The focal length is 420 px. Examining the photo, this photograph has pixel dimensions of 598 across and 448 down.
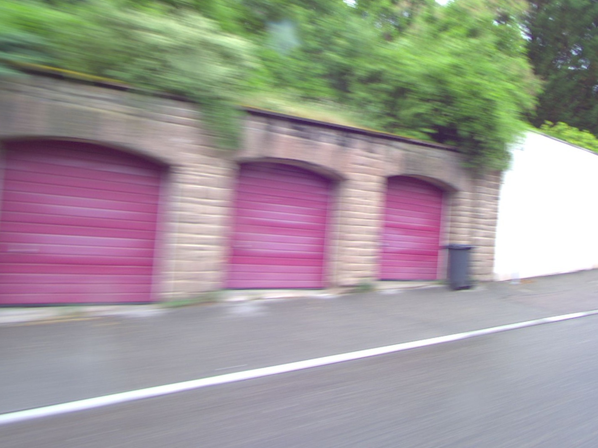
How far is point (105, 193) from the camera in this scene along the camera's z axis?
6.26 metres

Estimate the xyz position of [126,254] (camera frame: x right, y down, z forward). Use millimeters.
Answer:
(-2600, 442, 6419)

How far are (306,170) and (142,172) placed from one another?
113 inches

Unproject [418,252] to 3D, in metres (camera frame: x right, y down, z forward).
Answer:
(2.70, 0.62, 9.28)

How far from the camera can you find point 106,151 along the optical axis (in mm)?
6254

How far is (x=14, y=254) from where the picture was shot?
19.0 feet

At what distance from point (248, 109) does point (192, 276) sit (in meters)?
2.73

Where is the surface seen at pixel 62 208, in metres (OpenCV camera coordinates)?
(-3.34, -0.21, 6.02)

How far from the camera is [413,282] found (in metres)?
8.63

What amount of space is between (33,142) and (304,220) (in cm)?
437

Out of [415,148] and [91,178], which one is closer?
[91,178]

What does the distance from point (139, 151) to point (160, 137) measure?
19.8 inches

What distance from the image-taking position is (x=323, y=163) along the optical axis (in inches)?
297

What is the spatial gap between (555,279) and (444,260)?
3.20 meters

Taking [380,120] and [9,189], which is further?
[380,120]

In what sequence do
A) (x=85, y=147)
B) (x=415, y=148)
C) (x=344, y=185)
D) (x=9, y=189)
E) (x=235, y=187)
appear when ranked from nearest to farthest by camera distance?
(x=9, y=189)
(x=85, y=147)
(x=235, y=187)
(x=344, y=185)
(x=415, y=148)

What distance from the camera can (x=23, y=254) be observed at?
5.82 metres

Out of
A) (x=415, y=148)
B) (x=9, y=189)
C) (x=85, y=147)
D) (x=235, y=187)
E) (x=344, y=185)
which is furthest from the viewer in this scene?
(x=415, y=148)

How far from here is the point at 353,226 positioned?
7.83m

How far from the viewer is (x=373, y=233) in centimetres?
844

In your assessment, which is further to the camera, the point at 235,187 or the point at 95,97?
the point at 235,187

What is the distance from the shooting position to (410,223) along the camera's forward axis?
9.15 metres

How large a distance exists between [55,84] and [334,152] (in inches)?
173
